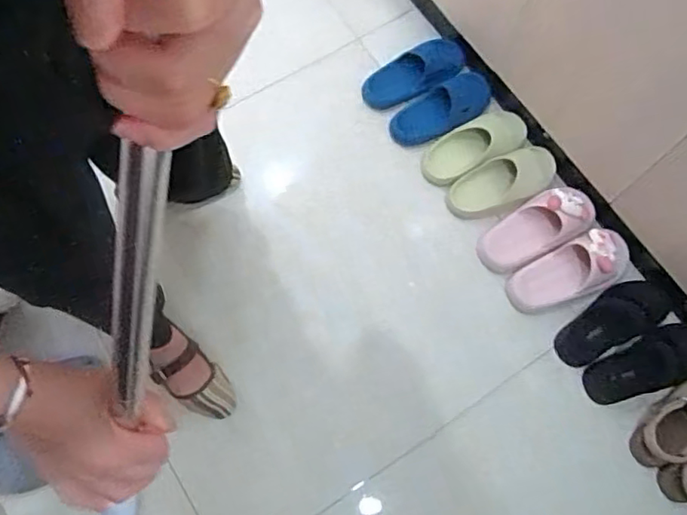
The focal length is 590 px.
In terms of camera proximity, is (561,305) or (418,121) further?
(418,121)

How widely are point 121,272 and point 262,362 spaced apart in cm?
81.3

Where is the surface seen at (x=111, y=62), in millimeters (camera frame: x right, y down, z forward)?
(-87, -73, 223)

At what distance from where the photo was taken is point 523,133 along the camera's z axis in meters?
1.271

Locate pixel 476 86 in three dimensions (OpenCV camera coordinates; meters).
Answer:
(0.282, -0.361, 1.264)

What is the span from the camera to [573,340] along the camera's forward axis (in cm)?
114.6

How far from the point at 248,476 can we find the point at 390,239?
53.4 centimetres

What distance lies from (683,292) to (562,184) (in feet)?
0.995

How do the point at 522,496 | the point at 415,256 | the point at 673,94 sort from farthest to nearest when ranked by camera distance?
the point at 415,256
the point at 522,496
the point at 673,94

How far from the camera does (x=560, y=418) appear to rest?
3.671 feet

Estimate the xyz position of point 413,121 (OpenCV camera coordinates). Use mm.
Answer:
(151, -294, 1287)

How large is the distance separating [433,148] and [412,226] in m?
0.176

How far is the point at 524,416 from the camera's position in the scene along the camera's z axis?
44.11 inches

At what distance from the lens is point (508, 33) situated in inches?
43.33

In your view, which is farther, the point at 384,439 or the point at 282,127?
the point at 282,127

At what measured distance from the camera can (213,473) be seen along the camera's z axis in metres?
1.026

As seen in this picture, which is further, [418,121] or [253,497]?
[418,121]

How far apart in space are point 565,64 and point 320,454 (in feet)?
2.614

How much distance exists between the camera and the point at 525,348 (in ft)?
3.784

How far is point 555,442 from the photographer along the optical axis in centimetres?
110.4

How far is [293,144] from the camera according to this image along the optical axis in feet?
4.271

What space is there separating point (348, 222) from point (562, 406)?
1.812 ft

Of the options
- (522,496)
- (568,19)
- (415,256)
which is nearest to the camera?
(568,19)
